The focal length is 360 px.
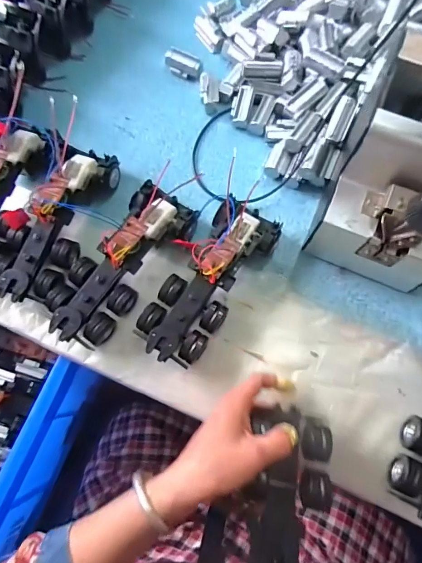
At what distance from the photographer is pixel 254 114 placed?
1.498ft

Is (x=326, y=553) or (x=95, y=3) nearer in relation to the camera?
(x=326, y=553)

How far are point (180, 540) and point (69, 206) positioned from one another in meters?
0.40

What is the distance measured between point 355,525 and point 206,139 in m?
0.52

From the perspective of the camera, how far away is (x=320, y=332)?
0.39m

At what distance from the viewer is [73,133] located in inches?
17.79

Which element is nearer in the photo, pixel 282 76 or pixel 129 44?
pixel 282 76

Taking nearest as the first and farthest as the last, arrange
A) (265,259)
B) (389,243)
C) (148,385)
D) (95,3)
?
(389,243) < (148,385) < (265,259) < (95,3)

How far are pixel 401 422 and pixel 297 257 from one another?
200mm

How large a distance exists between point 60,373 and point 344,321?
32.1 centimetres

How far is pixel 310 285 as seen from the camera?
16.16 inches

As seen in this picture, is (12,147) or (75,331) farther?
(12,147)

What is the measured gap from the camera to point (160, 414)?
1.710 ft

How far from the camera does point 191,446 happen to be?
12.12 inches

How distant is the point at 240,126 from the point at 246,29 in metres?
0.12

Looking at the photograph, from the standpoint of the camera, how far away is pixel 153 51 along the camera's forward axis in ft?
1.68

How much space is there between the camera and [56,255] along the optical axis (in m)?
0.38

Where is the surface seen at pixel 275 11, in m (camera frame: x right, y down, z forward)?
(0.086, -0.362, 0.485)

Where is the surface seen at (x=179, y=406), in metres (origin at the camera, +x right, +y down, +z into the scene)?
(-0.033, 0.129, 0.369)

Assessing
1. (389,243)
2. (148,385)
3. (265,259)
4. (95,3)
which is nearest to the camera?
(389,243)

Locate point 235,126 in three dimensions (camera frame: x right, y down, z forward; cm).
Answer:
(3.2, -20.2, 47.1)

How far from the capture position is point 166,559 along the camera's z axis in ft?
1.28

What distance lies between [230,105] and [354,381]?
1.211 feet
